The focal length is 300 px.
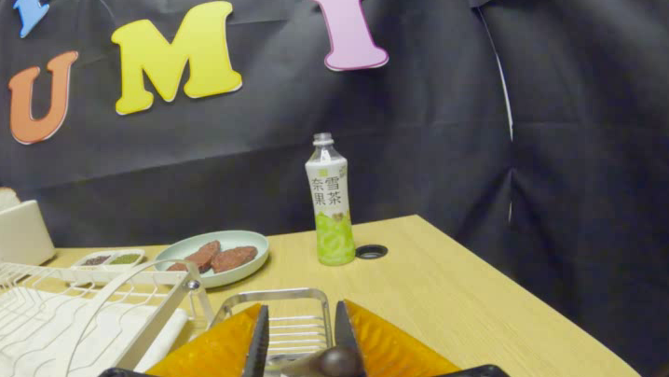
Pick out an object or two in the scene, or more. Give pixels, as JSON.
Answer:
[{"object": "basket", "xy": [295, 376]}, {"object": "dish rack", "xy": [51, 321]}]

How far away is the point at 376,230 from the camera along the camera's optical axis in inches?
21.39

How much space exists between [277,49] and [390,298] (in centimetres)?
65.1

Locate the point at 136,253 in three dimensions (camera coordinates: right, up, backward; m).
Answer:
(-0.400, -0.154, -0.503)

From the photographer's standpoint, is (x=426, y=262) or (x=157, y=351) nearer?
(x=157, y=351)

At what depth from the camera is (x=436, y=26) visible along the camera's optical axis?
67.9 centimetres

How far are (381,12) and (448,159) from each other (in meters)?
0.482

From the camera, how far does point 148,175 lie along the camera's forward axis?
639 millimetres

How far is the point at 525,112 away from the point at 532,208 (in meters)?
0.298

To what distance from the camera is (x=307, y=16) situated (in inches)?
25.25

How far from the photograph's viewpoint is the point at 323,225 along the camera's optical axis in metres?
0.421

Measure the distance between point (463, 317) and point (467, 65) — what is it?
2.392 feet

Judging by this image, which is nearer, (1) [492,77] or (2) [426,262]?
(2) [426,262]

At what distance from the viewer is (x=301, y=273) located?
1.325 ft

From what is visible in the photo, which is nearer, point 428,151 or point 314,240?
point 314,240

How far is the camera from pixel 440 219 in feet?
2.534

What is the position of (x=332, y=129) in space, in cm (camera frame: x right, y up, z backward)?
(-0.4, 16.0, -69.8)

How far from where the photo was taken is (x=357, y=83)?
2.260ft
